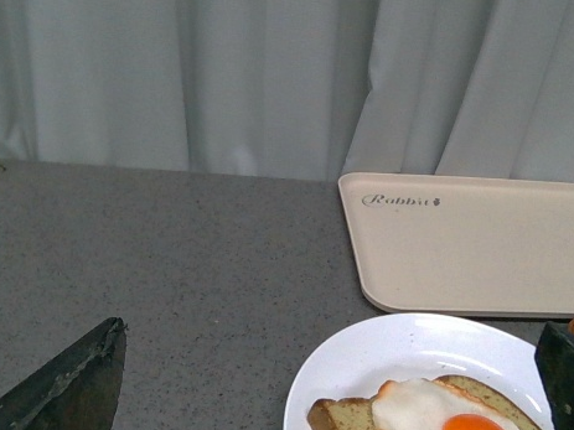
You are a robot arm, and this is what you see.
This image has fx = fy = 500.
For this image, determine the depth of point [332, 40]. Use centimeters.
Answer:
57.6 cm
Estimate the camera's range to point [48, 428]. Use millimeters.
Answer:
69 mm
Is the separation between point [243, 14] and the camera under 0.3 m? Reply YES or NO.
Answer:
NO
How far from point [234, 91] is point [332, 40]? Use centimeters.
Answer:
13.1 cm
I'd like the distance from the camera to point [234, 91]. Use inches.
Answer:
24.1 in
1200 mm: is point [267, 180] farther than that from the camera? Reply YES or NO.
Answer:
NO
